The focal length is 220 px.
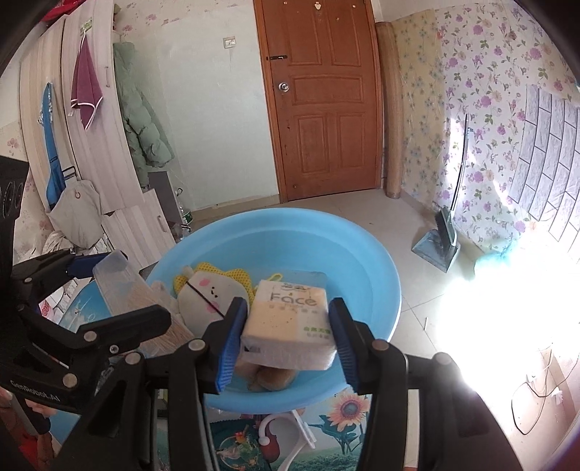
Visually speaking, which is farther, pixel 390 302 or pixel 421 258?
pixel 421 258

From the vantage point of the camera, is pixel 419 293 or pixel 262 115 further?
pixel 262 115

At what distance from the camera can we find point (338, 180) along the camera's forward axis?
1.692 metres

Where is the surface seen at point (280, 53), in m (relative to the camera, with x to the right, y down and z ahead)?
(-0.047, -1.257, 1.064)

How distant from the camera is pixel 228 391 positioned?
113 mm

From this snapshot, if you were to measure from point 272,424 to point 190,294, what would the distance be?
0.150m

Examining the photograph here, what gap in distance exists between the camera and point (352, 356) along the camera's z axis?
0.256 feet

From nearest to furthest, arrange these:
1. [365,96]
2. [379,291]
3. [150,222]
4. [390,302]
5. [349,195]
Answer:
[390,302], [379,291], [150,222], [365,96], [349,195]

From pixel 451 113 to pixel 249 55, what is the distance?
1.292 meters

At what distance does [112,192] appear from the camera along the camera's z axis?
742mm

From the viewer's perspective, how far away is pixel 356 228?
24.4cm

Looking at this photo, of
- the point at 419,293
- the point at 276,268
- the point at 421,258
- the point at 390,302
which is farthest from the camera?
the point at 421,258

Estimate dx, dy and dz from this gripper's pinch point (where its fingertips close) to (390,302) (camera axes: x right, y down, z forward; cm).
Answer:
(8.0, 0.9, 2.9)

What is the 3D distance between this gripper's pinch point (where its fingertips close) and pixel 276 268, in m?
0.174

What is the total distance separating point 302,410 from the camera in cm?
17.0

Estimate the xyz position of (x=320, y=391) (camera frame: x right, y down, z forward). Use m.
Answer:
(0.020, 0.086, 0.109)

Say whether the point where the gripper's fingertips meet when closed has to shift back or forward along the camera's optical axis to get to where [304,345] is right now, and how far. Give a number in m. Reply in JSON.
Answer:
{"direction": "back", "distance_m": 0.030}

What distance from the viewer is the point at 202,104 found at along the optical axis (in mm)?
1189

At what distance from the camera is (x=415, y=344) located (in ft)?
2.291

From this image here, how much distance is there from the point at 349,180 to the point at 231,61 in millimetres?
1278

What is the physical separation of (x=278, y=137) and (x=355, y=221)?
79.0 cm

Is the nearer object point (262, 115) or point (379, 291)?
point (379, 291)

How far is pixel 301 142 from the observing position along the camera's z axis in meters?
1.476

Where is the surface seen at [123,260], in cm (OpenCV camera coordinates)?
(-13.8, 1.3, 15.0)

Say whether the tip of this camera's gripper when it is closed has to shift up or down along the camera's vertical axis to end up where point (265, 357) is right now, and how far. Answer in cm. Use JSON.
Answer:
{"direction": "down", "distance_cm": 2.2}

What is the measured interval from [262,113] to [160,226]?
97.6 centimetres

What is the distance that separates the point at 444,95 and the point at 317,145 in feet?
3.229
